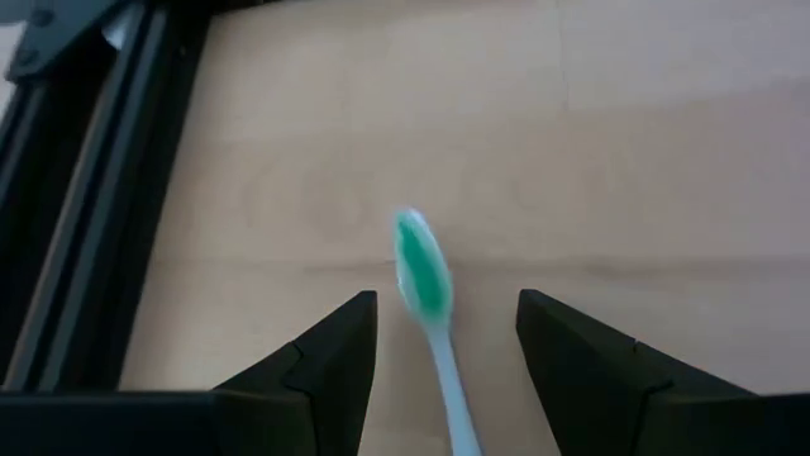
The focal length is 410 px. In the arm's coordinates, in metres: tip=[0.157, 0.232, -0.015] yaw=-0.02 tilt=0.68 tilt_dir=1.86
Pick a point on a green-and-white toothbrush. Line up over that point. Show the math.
Green-and-white toothbrush: at (430, 318)
Spot straight below the gripper: (446, 303)
Offset right in the image ≈ -0.004 m
Offset up in the image ≈ -0.004 m
Image right, in the arm's axes = (cos(yaw), sin(yaw)) = (cos(-0.02), sin(-0.02)) = (1.000, -0.020)
Image up, in the arm's axes = (-sin(yaw), cos(yaw)) = (0.020, 1.000)
Move = offset right * image right + offset up * image up = -0.004 * (1.000, -0.020) + (-0.004) * (0.020, 1.000) = (-0.004, -0.004) m
New position = tip + move = (0.157, 0.232) + (-0.004, -0.004) = (0.153, 0.228) m
Distance to move = sqrt((-0.004)^2 + (-0.004)^2) = 0.006 m
Lined up to begin with (within 0.02 m)? 0.006 < 0.02, so yes
